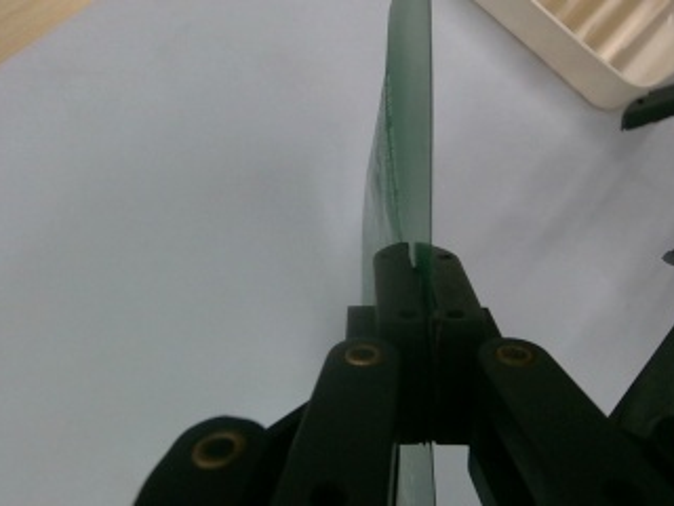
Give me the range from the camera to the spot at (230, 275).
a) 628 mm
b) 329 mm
b)
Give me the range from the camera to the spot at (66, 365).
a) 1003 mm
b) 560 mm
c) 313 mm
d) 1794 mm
c)
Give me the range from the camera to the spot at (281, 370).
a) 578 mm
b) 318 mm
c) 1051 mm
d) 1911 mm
b)
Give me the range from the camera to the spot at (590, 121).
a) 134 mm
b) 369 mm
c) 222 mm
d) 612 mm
b)
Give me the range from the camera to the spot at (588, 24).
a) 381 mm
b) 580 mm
a)
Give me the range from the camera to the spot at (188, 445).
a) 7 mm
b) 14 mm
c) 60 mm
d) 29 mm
c)
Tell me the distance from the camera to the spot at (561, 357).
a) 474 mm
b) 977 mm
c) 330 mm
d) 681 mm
c)
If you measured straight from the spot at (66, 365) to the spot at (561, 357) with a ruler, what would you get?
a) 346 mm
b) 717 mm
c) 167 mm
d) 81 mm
a)
